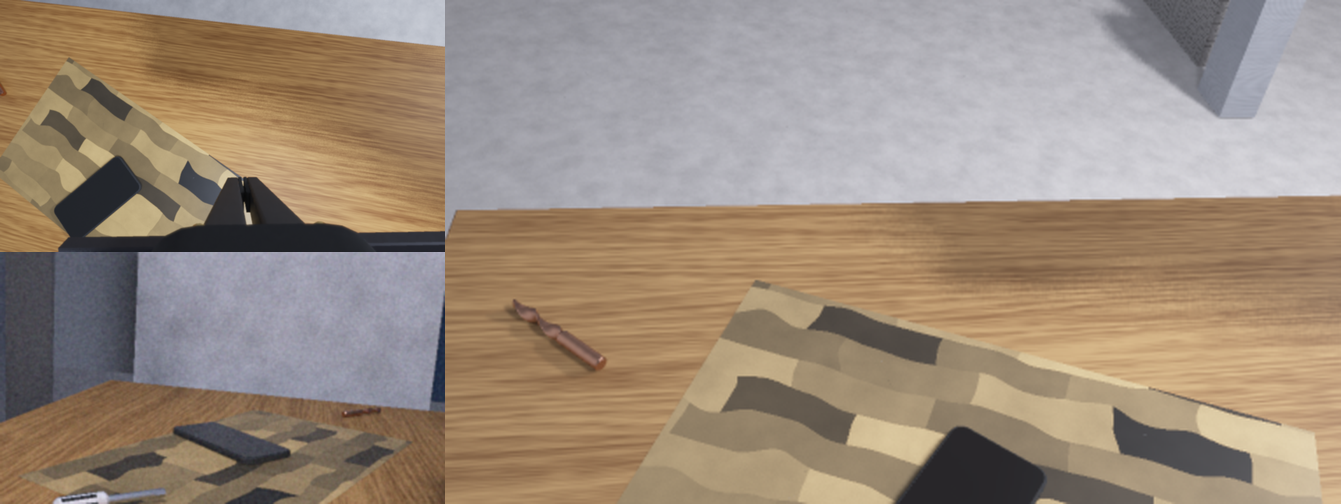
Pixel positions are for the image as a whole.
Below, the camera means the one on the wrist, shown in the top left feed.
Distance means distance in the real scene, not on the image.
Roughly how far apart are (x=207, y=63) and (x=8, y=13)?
15.37 inches

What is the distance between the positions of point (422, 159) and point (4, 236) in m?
0.683

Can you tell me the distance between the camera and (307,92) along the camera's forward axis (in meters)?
0.397

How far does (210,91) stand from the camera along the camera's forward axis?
1.358 ft

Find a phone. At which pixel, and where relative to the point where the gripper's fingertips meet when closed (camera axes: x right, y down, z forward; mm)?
[97,197], offset (-213, 86, 277)

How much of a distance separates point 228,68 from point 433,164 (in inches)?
13.27

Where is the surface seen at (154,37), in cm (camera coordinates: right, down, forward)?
(-11.7, -15.3, 43.3)

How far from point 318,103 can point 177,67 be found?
0.774 feet

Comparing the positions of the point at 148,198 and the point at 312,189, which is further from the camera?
the point at 148,198

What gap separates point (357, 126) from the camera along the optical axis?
0.384 metres

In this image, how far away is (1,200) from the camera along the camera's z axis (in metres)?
0.437

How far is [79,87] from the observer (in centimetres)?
44.0

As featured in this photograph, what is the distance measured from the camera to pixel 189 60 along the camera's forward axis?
0.422m

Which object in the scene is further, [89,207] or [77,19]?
[77,19]

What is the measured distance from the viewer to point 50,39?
1.491ft

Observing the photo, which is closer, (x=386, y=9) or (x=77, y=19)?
(x=77, y=19)

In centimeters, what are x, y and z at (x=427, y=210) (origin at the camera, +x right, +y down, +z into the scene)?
(29.6, 12.1, 36.4)

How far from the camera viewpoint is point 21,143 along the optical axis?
0.442 m
